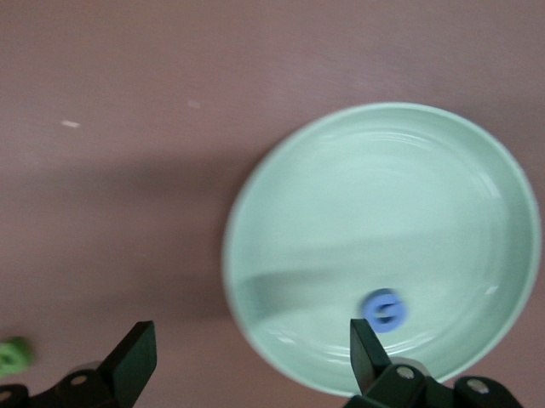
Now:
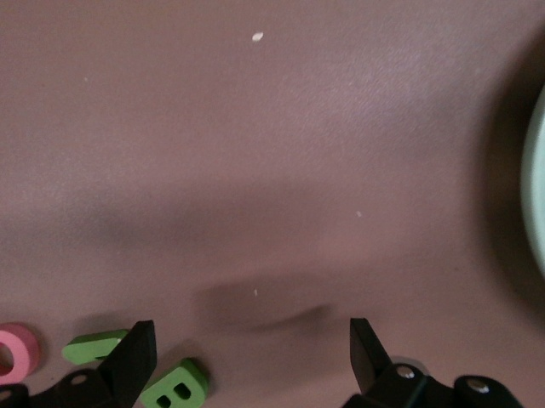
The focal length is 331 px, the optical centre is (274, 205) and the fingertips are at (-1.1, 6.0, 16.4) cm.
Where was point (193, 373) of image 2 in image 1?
[15, 347]
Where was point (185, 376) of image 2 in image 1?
[6, 350]
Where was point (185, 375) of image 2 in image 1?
[6, 350]
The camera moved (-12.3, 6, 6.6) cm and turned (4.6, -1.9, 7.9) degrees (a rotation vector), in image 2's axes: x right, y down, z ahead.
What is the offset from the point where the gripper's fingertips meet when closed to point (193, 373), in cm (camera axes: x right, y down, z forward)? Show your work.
Match in image 1: (15, 347)
Lens distortion: small
With the camera's turn undone = (15, 347) rotated by (-4.6, 1.9, -7.9) degrees = (46, 410)
Parallax in x = 46 - 193 = -147 px
Pixels from centre = 46 - 274 = -228 px
Depth = (focal length * move right - pixels from centre * move ahead) / parallax = (331 * (-12.3) - (-228) * 6.6) / (-147) = (-4071.3 - (-1504.8)) / (-147) = -2566.5 / (-147) = 17.5 cm
Right of the camera = (x - centre x) * depth / focal length = (193 - 274) * 17.5 / 331 = -4.3 cm
Down from the camera = (y - centre y) * depth / focal length = (373 - 205) * 17.5 / 331 = 8.9 cm
From the fingertips = (right, down, depth) - fingertips = (-4.3, 8.9, 17.5) - (-1.1, 6.0, 16.4) = (-3.2, 2.9, 1.1) cm
Would the fingertips close on that exact spot? no
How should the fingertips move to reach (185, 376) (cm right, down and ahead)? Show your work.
Match in image 1: (6, 350)
Lens distortion: small
With the camera's turn undone = (6, 350) rotated by (-4.6, 1.9, -7.9) degrees = (37, 415)
Parallax in x = 37 - 185 = -148 px
Pixels from centre = 37 - 274 = -237 px
Depth = (focal length * move right - pixels from centre * move ahead) / parallax = (331 * (-12.3) - (-237) * 6.6) / (-148) = (-4071.3 - (-1564.2)) / (-148) = -2507.1 / (-148) = 16.9 cm
Right of the camera = (x - centre x) * depth / focal length = (185 - 274) * 16.9 / 331 = -4.5 cm
Down from the camera = (y - centre y) * depth / focal length = (376 - 205) * 16.9 / 331 = 8.7 cm
From the fingertips = (right, down, depth) - fingertips = (-4.5, 8.7, 16.9) - (-1.1, 6.0, 16.4) = (-3.4, 2.7, 0.5) cm
Would the fingertips close on that exact spot? no
